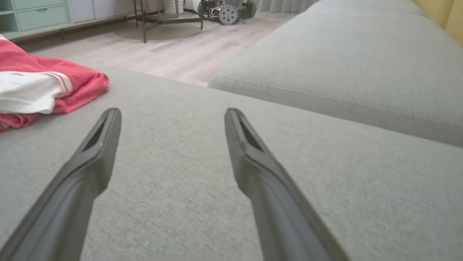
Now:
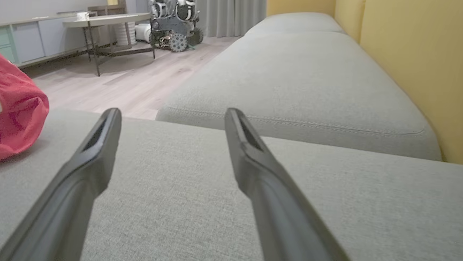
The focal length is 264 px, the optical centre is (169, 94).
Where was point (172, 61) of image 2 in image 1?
[220, 34]
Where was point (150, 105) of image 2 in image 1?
[195, 76]
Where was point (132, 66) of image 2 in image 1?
[178, 36]
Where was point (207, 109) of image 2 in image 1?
[268, 82]
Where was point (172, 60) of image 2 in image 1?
[220, 32]
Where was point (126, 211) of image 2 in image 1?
[188, 176]
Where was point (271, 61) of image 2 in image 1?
[343, 38]
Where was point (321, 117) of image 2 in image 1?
[406, 105]
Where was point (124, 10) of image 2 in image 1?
out of view
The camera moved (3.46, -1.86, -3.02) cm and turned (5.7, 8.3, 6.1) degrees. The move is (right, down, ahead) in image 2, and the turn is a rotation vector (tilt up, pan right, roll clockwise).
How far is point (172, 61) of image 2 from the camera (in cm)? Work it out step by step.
In image 1: (220, 34)
Lens distortion: small
Without the rotation = (220, 34) rotated by (-5.7, -8.3, -6.1) degrees = (176, 59)
Parallax in x = 176 - 172 = 4 px, too small to triangulate
Depth by eye ≈ 254.5 cm
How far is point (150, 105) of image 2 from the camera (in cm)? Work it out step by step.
In image 1: (195, 76)
Lens distortion: small
Without the rotation = (195, 76) rotated by (-5.7, -8.3, -6.1) degrees = (156, 102)
Parallax in x = 156 - 150 = 6 px, too small to triangulate
Depth by eye ≈ 153.1 cm
